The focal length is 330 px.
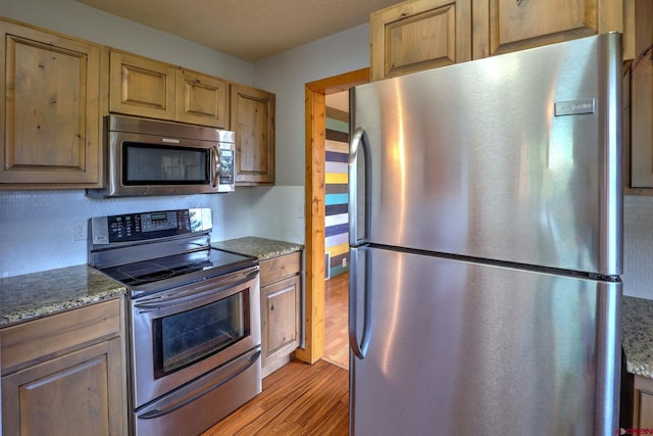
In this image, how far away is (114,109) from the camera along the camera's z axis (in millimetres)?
1800

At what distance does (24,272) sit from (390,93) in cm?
209

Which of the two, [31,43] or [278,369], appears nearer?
[31,43]

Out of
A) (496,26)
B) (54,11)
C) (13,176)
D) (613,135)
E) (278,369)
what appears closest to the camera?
(613,135)

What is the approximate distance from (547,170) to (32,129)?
2078mm

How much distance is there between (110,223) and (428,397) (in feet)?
6.50

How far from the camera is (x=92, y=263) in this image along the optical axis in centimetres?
198

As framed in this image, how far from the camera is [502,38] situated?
1158mm

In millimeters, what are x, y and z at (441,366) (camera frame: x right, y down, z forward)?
(374, 482, 1086)

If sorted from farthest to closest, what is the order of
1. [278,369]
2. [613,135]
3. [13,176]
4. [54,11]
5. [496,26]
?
1. [278,369]
2. [54,11]
3. [13,176]
4. [496,26]
5. [613,135]

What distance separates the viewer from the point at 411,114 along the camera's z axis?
3.67 feet

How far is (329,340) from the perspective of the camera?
301cm

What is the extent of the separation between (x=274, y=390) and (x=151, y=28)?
8.62 ft

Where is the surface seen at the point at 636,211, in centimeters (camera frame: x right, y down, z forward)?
(136, -3, 146)

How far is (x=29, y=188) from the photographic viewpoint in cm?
156

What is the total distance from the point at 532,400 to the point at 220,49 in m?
2.90

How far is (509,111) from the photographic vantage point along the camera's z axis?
0.94 m

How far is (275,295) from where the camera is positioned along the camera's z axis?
2.42 metres

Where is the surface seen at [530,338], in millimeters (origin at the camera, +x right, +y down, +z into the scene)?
(569, 337, 931)

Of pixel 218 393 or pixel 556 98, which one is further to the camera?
pixel 218 393

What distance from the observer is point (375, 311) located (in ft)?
4.05

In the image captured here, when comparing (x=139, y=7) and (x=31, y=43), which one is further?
(x=139, y=7)

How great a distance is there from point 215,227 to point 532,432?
2399mm
